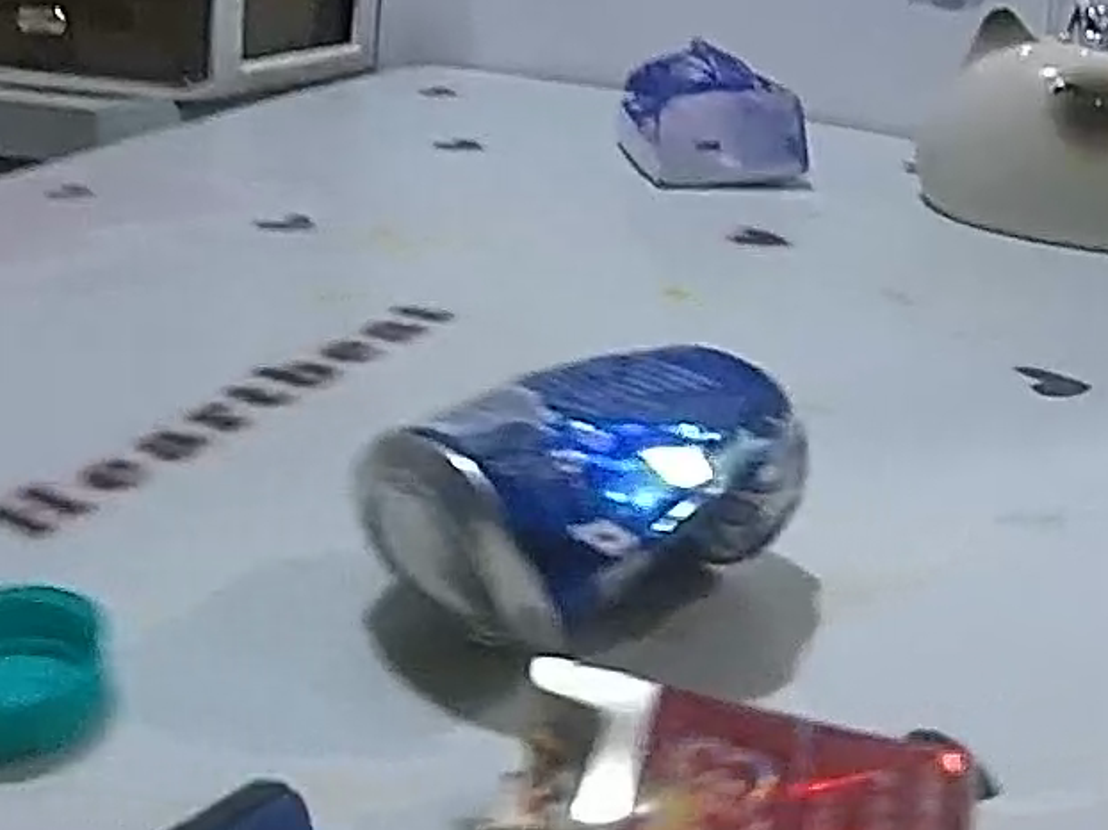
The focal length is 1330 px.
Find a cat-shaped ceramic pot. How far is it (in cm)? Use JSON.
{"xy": [1073, 150], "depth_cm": 67.4}
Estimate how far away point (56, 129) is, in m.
0.814
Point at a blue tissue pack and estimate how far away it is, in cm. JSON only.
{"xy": [716, 123], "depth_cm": 71.9}
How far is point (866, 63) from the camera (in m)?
0.910
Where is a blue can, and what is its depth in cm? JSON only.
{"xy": [592, 488], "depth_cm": 28.8}
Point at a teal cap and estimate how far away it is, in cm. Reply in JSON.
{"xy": [13, 675], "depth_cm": 27.0}
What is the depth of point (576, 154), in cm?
77.7
